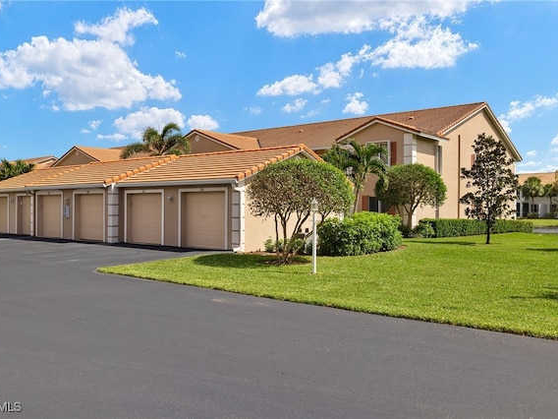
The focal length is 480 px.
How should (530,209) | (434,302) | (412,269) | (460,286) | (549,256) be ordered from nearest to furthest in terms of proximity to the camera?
(434,302), (460,286), (412,269), (549,256), (530,209)

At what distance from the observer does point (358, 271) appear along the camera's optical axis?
12.9 meters

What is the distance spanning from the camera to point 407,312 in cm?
817

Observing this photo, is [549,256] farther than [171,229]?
No

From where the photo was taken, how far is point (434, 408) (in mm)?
4404

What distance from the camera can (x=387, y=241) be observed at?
59.9ft

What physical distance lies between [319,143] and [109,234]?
17148 mm

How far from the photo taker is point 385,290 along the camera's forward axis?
33.5 feet

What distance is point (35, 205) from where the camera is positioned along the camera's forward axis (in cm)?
2669

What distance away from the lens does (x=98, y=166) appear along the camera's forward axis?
1079 inches

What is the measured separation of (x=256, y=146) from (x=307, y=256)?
23.2m

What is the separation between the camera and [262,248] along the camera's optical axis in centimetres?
1877

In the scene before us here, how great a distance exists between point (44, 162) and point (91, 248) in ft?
132

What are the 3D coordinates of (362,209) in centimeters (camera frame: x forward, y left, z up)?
(2967, -507, 3)

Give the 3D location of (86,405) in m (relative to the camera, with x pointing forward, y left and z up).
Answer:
(4.36, 1.75, -1.79)

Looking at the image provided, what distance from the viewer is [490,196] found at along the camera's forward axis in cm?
2331

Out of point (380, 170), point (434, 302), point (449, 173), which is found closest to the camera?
point (434, 302)

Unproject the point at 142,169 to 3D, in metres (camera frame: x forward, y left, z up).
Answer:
(23.47, 6.65, 1.95)

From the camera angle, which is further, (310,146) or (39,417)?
(310,146)

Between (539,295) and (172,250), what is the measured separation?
1291 cm

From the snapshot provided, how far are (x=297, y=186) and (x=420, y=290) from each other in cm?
504

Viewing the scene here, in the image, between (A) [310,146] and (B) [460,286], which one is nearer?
(B) [460,286]

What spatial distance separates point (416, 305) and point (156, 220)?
14475 mm
